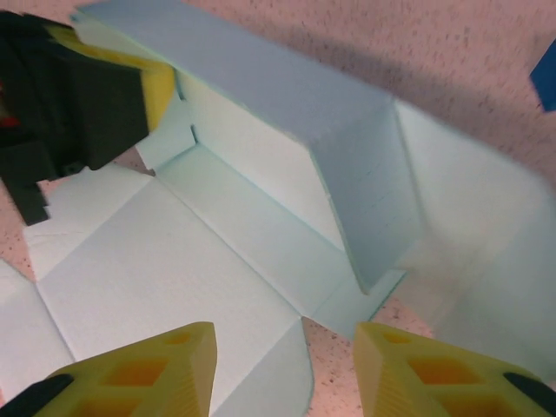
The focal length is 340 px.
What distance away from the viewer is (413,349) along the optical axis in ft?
0.24

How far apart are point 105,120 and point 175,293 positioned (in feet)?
0.33

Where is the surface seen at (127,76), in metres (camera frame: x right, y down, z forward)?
(-0.073, -0.065, 0.162)

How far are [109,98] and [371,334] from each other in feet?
0.51

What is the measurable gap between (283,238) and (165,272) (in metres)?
0.07

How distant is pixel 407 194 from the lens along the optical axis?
11.5 cm

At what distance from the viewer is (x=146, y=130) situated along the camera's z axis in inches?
7.36

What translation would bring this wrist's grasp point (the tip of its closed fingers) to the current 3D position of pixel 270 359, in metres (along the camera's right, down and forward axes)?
(-0.006, 0.041, 0.081)

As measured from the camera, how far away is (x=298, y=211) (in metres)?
0.20

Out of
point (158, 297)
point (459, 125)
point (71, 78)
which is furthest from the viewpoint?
point (459, 125)

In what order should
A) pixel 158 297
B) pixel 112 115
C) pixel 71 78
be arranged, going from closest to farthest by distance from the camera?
pixel 71 78
pixel 112 115
pixel 158 297

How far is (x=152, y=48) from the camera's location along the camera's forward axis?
0.416ft

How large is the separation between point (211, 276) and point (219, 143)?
86 millimetres

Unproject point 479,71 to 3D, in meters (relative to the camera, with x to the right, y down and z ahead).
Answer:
(0.150, -0.105, 0.252)

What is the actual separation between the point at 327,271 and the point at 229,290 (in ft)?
0.18

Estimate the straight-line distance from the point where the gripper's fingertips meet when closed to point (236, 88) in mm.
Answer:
77

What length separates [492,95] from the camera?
24.5cm

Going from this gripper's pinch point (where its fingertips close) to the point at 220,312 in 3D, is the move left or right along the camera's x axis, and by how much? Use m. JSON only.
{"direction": "left", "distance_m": 0.033}

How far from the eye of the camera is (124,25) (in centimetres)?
14.1

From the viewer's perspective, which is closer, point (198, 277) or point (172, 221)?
point (198, 277)

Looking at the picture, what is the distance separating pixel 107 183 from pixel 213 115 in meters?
0.09

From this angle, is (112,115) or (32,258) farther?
(32,258)

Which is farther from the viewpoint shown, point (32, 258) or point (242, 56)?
point (32, 258)

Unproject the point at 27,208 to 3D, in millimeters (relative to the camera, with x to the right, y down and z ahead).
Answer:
(-108, -2, 144)

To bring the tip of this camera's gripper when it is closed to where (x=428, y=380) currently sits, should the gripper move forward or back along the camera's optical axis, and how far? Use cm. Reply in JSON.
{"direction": "back", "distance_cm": 2.0}

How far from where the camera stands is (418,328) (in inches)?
8.53

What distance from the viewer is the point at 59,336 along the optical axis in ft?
0.63
